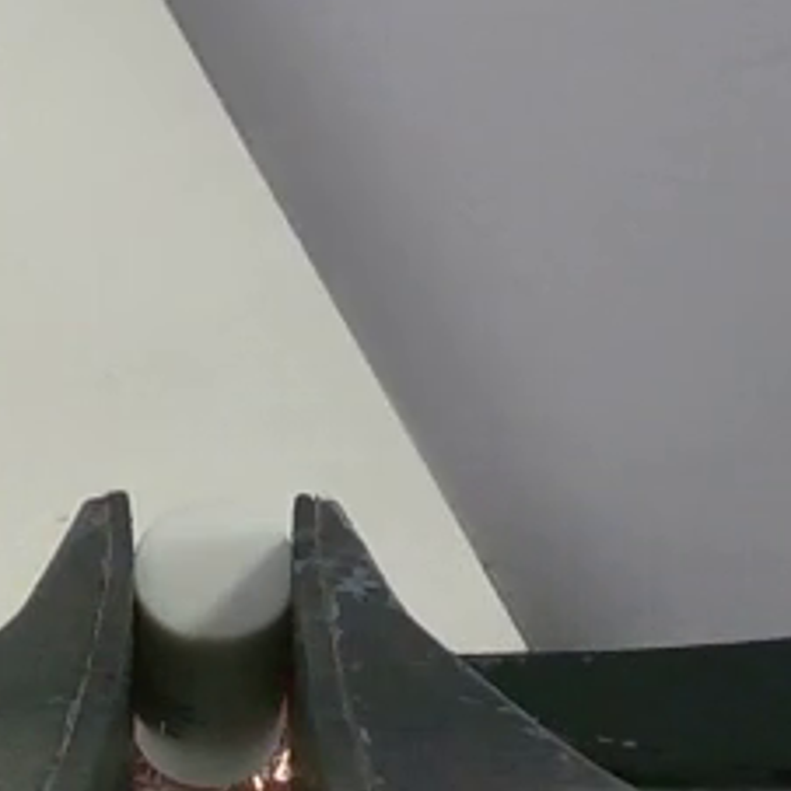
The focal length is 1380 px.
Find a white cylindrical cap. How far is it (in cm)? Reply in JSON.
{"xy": [211, 561], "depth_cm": 12.7}
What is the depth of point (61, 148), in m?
0.664
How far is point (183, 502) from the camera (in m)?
0.630
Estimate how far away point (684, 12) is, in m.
0.614
